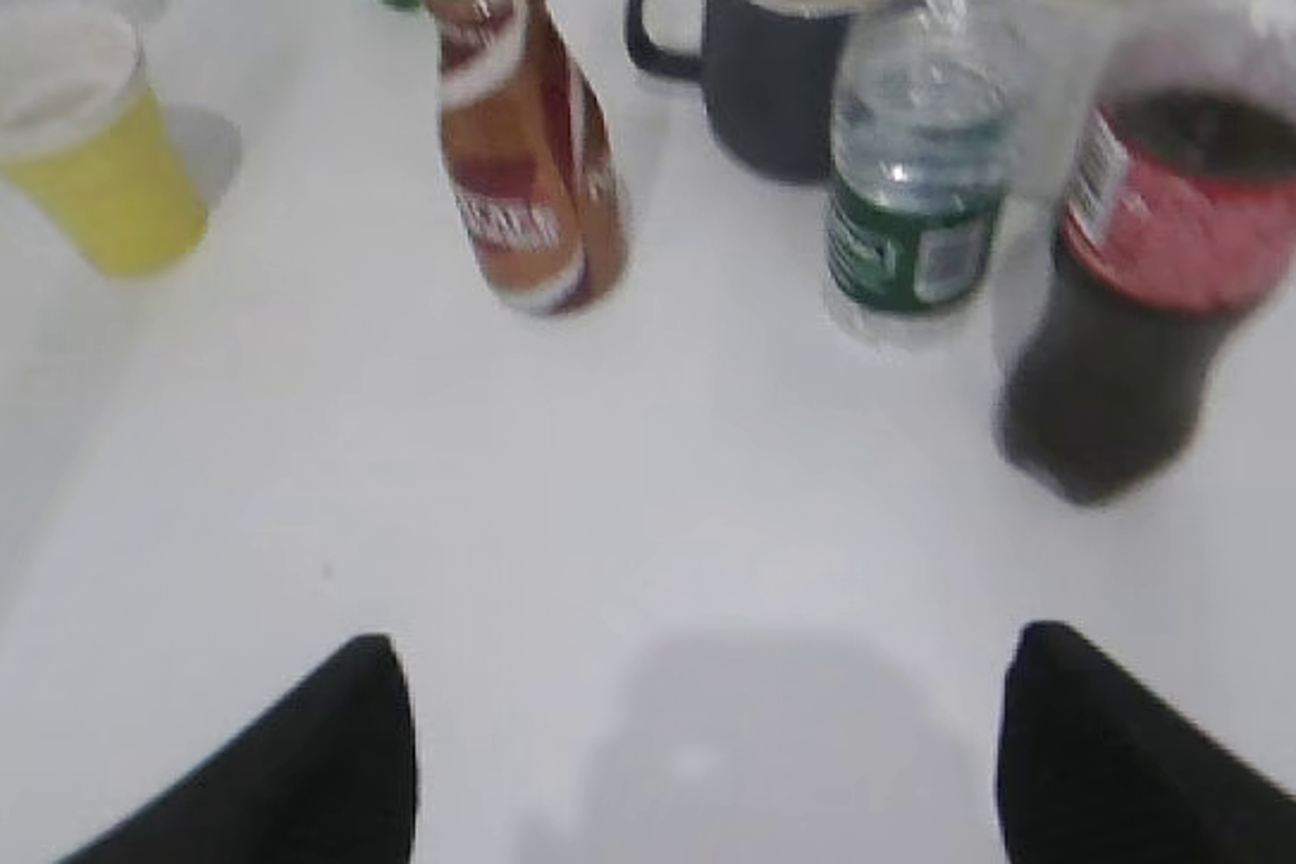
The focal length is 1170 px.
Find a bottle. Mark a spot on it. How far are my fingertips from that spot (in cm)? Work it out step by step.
Where the fingertips would meet: at (714, 722), depth ≈ 12.1 cm
Bottle: at (1201, 101), depth ≈ 27.2 cm
Forward = object depth - fingertip depth = 27.2 - 12.1 = 15.1 cm
Right of the fingertips ≈ 11.1 cm
Down from the fingertips ≈ -11.2 cm
Total distance = sqrt(forward^2 + right^2 + down^2) = sqrt(15.1^2 + 11.1^2 + (-11.2)^2) = 21.8 cm
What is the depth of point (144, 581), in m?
0.427
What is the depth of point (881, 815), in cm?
36.7
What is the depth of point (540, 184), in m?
0.410
